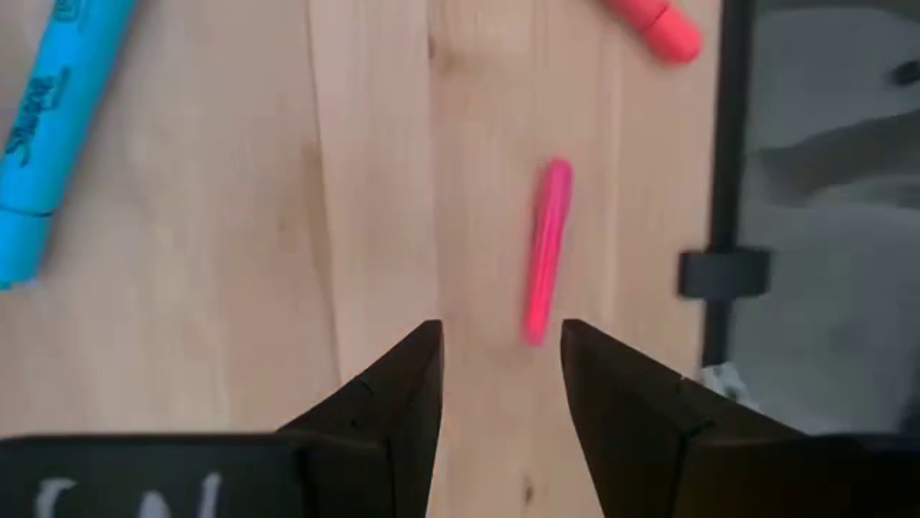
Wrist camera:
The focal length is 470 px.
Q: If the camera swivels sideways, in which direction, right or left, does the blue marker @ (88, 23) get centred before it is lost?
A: left
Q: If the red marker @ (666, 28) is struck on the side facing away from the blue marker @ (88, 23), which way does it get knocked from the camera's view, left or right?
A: left
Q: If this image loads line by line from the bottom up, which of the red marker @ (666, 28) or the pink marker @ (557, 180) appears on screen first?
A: the pink marker
